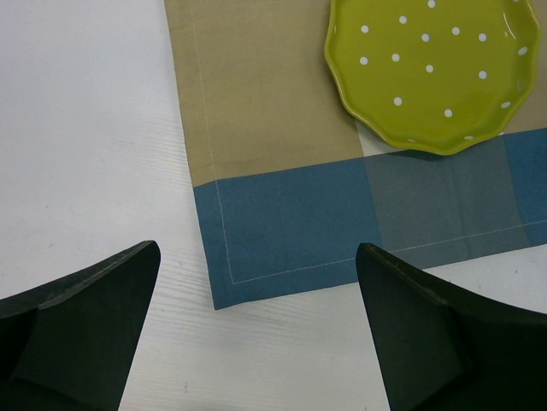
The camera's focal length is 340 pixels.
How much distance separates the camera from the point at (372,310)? 128 mm.
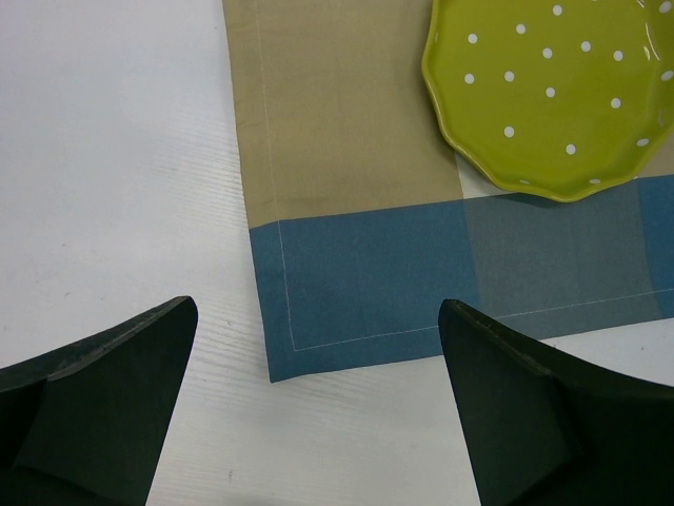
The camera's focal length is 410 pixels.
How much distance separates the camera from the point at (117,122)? 279 mm.
